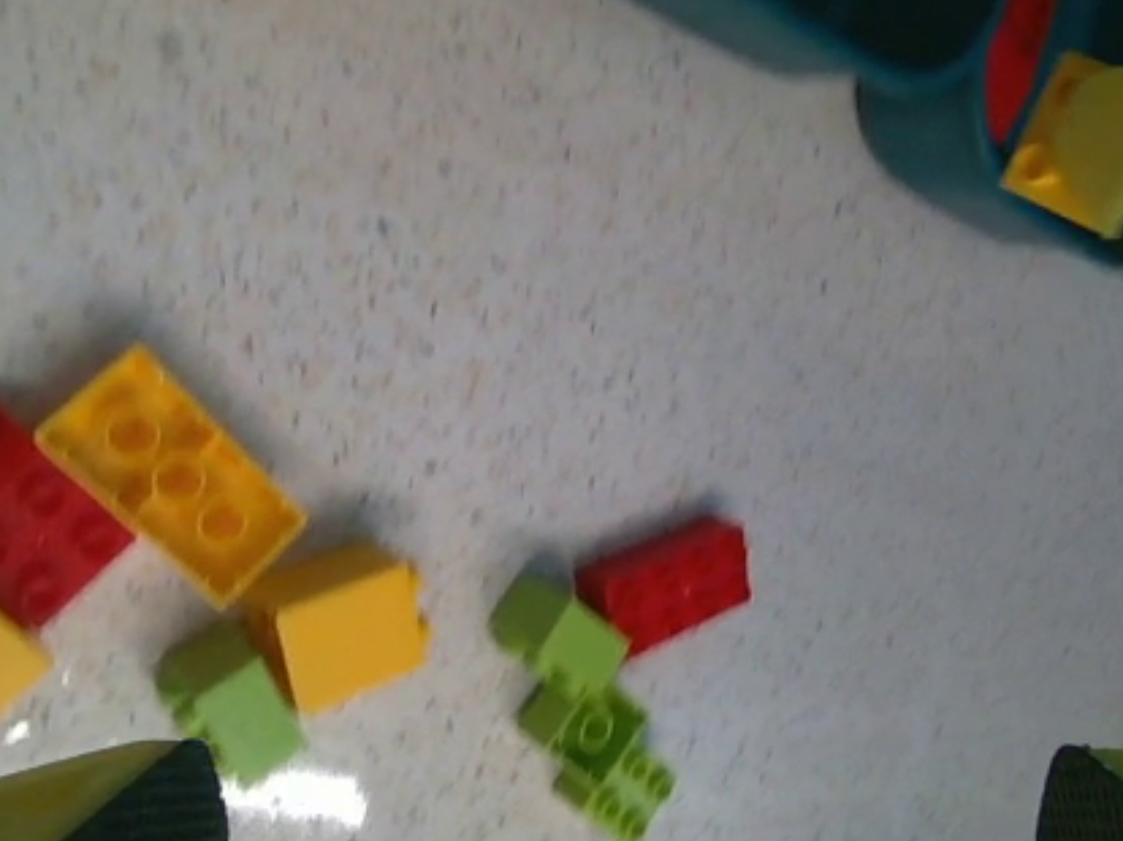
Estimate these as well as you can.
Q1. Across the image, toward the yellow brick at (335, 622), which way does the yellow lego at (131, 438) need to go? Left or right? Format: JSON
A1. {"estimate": "right"}

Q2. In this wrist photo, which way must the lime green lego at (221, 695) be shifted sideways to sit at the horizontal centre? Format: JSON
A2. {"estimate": "right"}

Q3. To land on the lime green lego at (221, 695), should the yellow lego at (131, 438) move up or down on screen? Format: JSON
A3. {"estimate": "down"}

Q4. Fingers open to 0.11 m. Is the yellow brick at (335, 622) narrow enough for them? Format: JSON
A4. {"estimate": true}

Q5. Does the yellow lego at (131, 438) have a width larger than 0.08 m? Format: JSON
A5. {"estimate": false}

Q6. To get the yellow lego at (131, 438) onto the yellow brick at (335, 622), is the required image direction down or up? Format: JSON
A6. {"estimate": "down"}

